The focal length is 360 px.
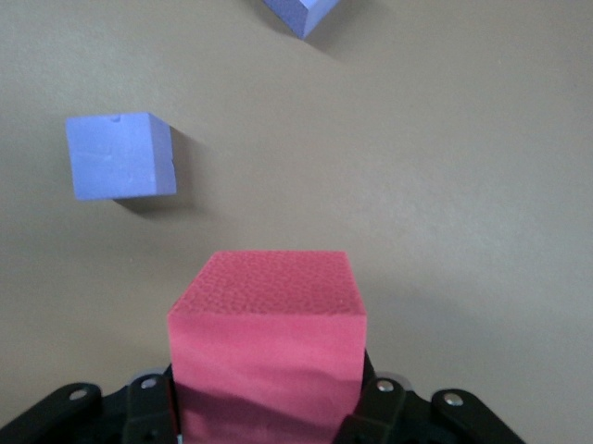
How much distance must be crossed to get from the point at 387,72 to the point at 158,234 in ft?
0.832

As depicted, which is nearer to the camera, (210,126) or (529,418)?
(210,126)

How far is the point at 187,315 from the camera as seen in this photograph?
0.110 meters

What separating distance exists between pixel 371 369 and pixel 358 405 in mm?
26

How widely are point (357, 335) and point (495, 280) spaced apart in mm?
302

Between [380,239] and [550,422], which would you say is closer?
[380,239]

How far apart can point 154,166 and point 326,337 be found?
204 mm

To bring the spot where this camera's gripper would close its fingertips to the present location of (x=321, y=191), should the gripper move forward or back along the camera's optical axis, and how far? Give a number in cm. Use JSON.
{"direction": "forward", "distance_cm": 16.7}

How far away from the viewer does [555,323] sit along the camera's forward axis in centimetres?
36.7

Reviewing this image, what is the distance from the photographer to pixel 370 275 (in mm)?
344

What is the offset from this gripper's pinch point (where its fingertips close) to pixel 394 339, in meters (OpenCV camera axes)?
(0.104, 0.051, 0.190)

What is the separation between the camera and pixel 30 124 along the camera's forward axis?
0.304m

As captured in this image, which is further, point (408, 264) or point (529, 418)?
point (529, 418)

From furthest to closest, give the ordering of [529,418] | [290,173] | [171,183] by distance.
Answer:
[529,418] → [290,173] → [171,183]

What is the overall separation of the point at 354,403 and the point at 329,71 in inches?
11.09

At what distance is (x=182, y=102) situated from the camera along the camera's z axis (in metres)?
0.312

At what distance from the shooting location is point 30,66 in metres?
0.299

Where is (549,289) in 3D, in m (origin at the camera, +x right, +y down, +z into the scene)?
(0.255, 0.065, 0.362)

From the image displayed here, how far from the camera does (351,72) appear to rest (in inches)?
12.63

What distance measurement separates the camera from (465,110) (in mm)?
333

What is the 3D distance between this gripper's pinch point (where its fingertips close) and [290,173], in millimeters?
196

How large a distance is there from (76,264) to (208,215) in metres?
0.127

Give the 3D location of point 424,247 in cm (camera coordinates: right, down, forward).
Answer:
(12.1, 2.1, 34.6)

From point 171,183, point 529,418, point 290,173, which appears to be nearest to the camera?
point 171,183

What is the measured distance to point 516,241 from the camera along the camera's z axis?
353 mm

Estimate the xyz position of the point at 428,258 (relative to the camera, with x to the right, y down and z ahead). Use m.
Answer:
(0.125, 0.032, 0.347)

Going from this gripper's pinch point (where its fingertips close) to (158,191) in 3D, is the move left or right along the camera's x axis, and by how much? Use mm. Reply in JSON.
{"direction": "left", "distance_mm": 95}
